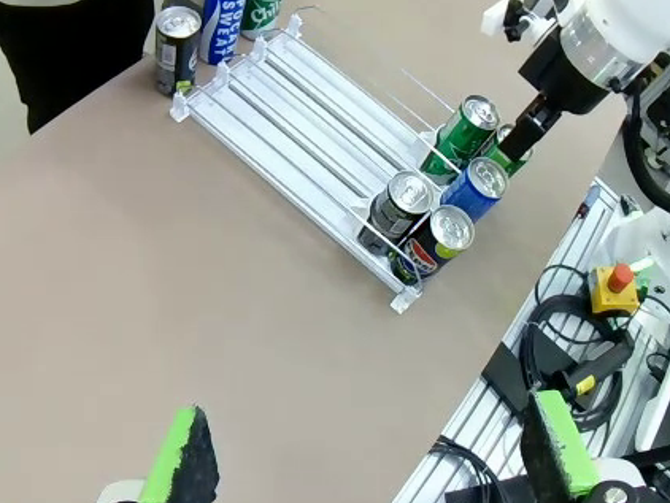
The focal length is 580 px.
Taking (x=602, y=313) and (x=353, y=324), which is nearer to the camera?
(x=353, y=324)

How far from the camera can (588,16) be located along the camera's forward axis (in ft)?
1.54

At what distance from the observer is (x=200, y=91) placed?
0.70 meters

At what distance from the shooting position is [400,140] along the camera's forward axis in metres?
0.78

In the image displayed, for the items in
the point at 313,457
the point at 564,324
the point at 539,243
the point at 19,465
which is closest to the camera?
the point at 19,465

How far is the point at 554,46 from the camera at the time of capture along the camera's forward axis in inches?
20.39

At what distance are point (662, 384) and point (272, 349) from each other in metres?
0.71

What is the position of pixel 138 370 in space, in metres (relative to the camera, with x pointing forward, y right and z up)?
(0.562, -0.202, -0.123)

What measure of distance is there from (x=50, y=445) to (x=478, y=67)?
82.4 centimetres

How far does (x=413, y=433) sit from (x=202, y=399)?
0.24 m

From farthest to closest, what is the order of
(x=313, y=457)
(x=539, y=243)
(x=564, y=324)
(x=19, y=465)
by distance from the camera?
(x=564, y=324) > (x=539, y=243) > (x=313, y=457) > (x=19, y=465)

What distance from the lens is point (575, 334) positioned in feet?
3.02

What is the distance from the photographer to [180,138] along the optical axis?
2.247ft

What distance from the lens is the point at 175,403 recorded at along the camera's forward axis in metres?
0.56

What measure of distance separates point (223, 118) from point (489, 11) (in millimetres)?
351

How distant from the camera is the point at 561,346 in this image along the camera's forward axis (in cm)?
89.8

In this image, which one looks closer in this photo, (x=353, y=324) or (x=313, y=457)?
(x=313, y=457)

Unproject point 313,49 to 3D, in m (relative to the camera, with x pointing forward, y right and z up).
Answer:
(0.806, -0.031, 0.295)

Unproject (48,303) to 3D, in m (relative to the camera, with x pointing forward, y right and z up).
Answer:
(0.559, -0.304, -0.056)

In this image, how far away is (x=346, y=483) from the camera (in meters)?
0.57

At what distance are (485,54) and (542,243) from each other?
0.35 meters

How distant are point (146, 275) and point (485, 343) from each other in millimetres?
411

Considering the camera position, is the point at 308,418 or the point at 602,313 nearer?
the point at 308,418
